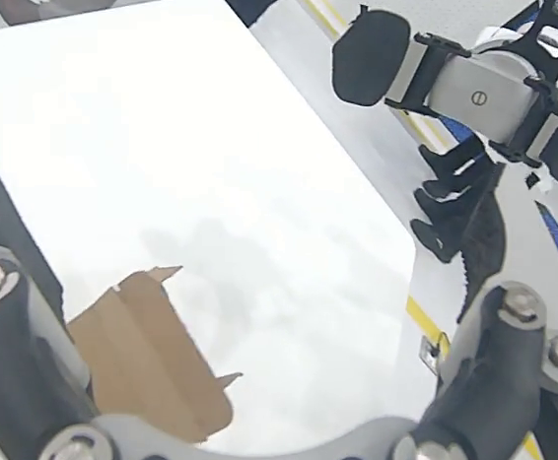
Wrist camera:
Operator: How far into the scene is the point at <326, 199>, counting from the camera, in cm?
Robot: About 73.4 cm
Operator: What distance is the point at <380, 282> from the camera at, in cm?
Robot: About 74.0 cm
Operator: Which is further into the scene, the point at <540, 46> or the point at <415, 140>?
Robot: The point at <415, 140>
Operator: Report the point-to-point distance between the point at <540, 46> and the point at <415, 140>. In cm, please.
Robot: About 297.6 cm
